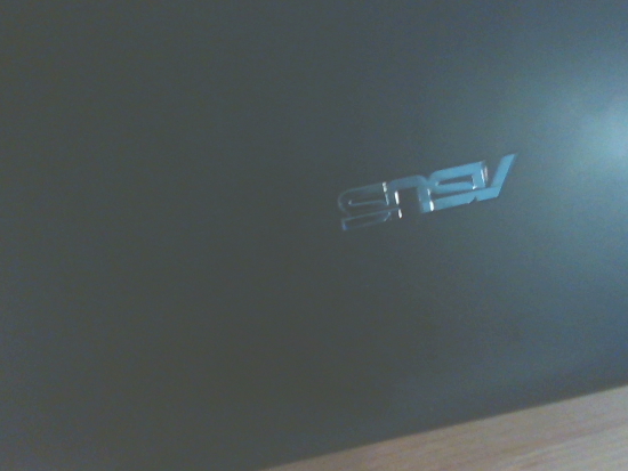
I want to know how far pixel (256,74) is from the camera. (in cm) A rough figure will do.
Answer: Around 20 centimetres
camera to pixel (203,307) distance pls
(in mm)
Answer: Around 202 millimetres
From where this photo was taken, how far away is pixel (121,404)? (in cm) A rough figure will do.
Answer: Around 20 centimetres
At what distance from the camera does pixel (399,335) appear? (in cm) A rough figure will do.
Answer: Around 20 centimetres
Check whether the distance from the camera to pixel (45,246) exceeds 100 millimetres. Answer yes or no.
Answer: Yes
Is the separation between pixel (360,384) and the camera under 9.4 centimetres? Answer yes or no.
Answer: No
